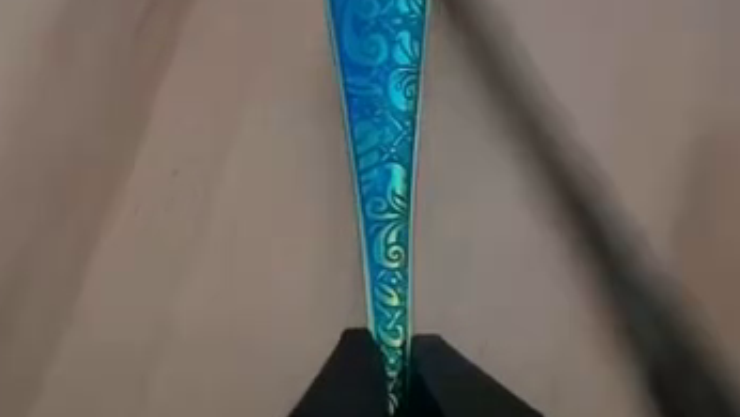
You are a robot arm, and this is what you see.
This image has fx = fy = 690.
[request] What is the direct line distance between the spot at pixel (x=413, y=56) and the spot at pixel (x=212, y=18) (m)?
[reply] 0.061m
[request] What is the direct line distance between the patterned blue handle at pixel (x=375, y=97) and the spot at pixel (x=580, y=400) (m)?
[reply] 0.068m
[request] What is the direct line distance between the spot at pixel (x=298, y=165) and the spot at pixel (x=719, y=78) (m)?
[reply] 0.093m
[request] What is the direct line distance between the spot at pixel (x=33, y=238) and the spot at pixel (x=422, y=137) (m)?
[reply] 0.083m
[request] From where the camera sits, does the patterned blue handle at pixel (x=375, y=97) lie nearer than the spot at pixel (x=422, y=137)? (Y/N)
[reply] Y
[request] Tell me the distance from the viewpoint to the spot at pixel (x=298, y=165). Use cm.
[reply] 14.5cm
